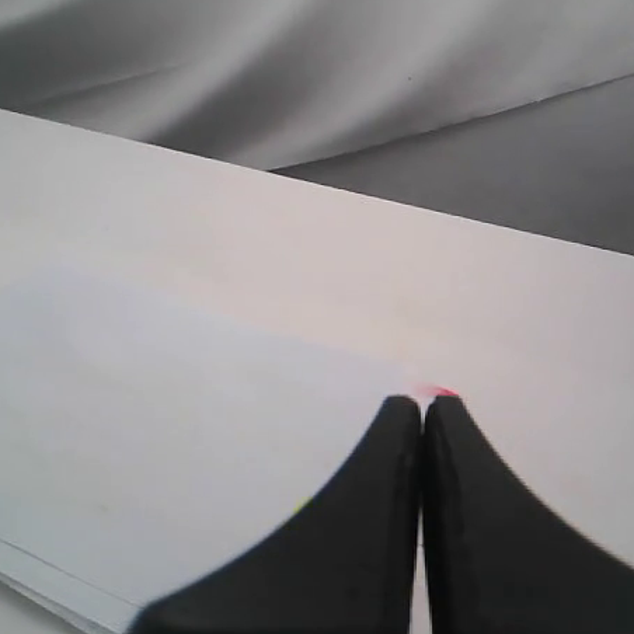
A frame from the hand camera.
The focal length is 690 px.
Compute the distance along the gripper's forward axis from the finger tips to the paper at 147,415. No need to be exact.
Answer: 28 centimeters.
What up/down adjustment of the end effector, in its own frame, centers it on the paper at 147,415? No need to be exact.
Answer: 15 centimeters down.
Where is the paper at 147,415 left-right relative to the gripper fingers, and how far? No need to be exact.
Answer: 17 centimeters left.
